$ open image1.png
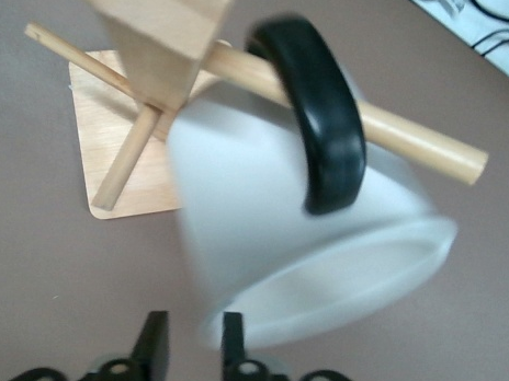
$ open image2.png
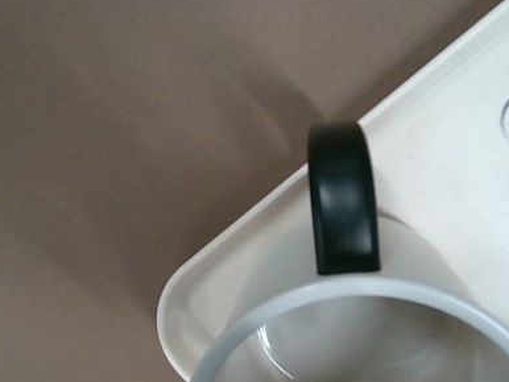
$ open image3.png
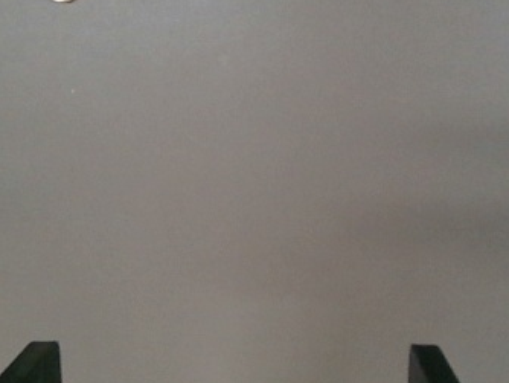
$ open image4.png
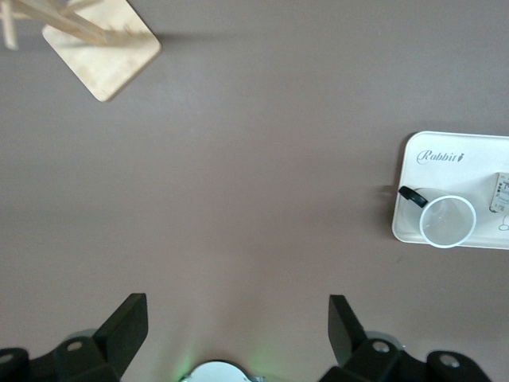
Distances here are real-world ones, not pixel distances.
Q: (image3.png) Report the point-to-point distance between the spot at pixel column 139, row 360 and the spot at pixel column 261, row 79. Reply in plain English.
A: The Euclidean distance from the spot at pixel column 139, row 360 to the spot at pixel column 261, row 79 measures 34.8 cm.
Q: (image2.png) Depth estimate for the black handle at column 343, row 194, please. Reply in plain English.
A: Along the camera's viewing axis, the black handle at column 343, row 194 is 12.0 cm out.
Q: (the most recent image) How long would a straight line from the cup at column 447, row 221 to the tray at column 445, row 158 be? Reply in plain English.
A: In the real scene, the cup at column 447, row 221 and the tray at column 445, row 158 are separated by 12.4 cm, point to point.
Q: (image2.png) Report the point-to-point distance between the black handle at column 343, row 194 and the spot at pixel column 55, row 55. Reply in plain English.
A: Measured point to point, the black handle at column 343, row 194 and the spot at pixel column 55, row 55 are 13.9 cm apart.
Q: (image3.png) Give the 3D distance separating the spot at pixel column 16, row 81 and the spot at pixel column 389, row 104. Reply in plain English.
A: The distance from the spot at pixel column 16, row 81 to the spot at pixel column 389, row 104 is 39.5 cm.
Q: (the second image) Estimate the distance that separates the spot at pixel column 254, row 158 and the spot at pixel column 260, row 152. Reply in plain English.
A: The estimated distance from the spot at pixel column 260, row 152 to the spot at pixel column 254, row 158 is 0.3 cm.
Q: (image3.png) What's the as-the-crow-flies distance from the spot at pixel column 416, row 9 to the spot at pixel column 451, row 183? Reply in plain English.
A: Straight-line distance, the spot at pixel column 416, row 9 to the spot at pixel column 451, row 183: 18.0 cm.
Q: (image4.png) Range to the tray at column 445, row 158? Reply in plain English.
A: Relative to the camera, the tray at column 445, row 158 sits at a depth of 58.8 cm.
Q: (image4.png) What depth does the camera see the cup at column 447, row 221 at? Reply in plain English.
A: From the lens, the cup at column 447, row 221 is about 60.3 cm away.
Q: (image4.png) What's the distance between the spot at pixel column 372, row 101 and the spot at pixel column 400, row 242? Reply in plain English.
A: distance from the spot at pixel column 372, row 101 to the spot at pixel column 400, row 242 is roughly 29.0 cm
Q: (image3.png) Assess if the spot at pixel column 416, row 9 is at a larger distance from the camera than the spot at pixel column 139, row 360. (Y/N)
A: N
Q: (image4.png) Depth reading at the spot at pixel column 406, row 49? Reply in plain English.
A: Seen from the camera, the spot at pixel column 406, row 49 lies at a depth of 55.1 cm.
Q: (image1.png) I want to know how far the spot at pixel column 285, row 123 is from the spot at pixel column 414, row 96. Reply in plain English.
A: Taking depth into account, the spot at pixel column 285, row 123 and the spot at pixel column 414, row 96 are 38.9 cm apart.
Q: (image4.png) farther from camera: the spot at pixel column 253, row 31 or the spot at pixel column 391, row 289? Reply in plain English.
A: Between the spot at pixel column 391, row 289 and the spot at pixel column 253, row 31, the one that lies farther from the camera is the spot at pixel column 391, row 289.
